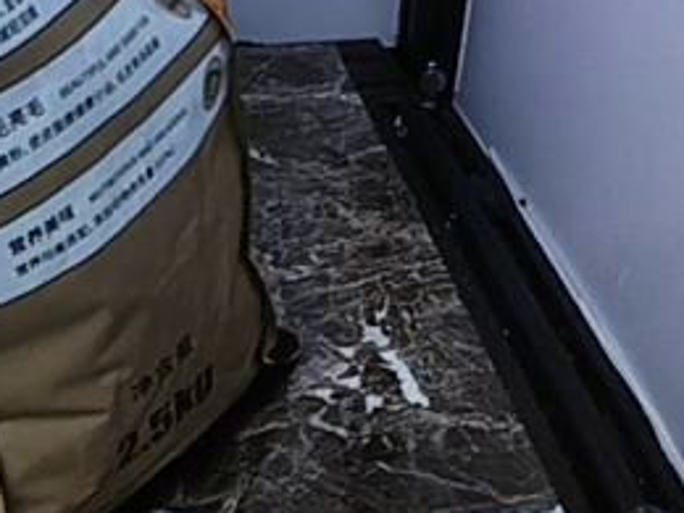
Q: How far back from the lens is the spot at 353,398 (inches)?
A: 11
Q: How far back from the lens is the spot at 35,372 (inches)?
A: 7
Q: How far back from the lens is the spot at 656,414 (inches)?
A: 13
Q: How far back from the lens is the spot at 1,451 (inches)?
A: 7
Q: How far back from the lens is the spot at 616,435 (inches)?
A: 12
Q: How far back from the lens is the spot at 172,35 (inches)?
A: 7
